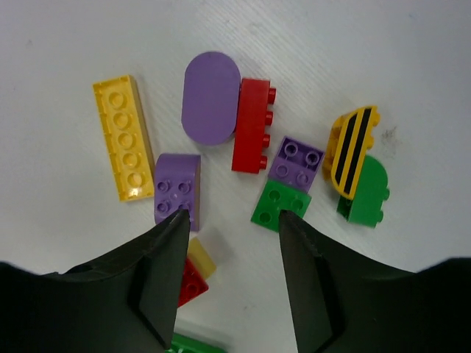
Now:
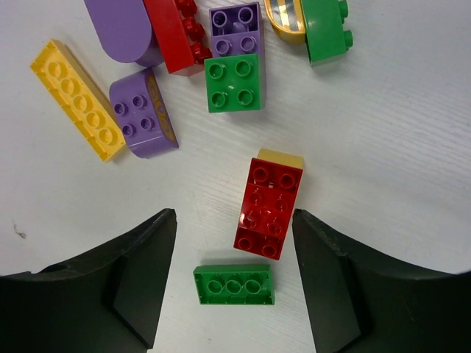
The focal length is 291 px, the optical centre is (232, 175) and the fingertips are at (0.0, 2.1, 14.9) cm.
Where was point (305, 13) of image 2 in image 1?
[358, 187]
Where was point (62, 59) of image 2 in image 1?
[128, 94]
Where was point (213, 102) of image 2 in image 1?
[260, 218]
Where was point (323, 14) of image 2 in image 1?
[370, 194]
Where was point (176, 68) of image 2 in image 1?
[239, 169]
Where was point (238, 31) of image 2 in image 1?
[298, 163]
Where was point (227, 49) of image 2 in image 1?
[286, 174]
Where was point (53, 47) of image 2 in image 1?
[125, 80]
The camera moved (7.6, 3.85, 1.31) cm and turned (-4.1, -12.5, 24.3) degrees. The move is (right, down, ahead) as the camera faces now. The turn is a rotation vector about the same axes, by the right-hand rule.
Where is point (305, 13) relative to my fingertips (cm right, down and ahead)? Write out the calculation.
Match in image 1: (358, 187)
Lens distortion: small
Corrected for the turn = (358, 187) rotated by (4.1, 12.5, -24.3) degrees = (430, 92)
Shift in x = 430 - 305 = 125 px
Pixels from centre = 430 - 232 = 198 px
Depth = (focal length * move right - pixels from centre * move ahead) / shift = (291 * 7.6 - 198 * 1.31) / 125 = (2211.6 - 259.38) / 125 = 1952.22 / 125 = 15.6 cm
Right of the camera = (x - centre x) * depth / focal length = (305 - 232) * 15.6 / 291 = 3.9 cm
Down from the camera = (y - centre y) * depth / focal length = (13 - 175) * 15.6 / 291 = -8.7 cm
From the fingertips = (right, down, depth) - fingertips = (3.9, -8.7, 15.6) - (0.0, 2.1, 14.9) = (3.9, -10.8, 0.7) cm
Would the fingertips close on that exact spot? no
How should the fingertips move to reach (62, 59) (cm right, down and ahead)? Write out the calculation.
Match in image 1: (128, 94)
Lens distortion: small
Corrected for the turn = (128, 94) rotated by (4.1, 12.5, -24.3) degrees = (166, 113)
Shift in x = 166 - 62 = 104 px
Pixels from centre = 166 - 232 = -66 px
Depth = (focal length * move right - pixels from centre * move ahead) / shift = (291 * 7.6 - (-66) * 1.31) / 104 = (2211.6 - (-86.46)) / 104 = 2298.06 / 104 = 22.1 cm
Right of the camera ≈ -13.1 cm
Down from the camera ≈ -8.9 cm
From the fingertips = (right, down, depth) - fingertips = (-13.1, -8.9, 22.1) - (0.0, 2.1, 14.9) = (-13.1, -11.0, 7.2) cm
Would the fingertips close on that exact spot? no
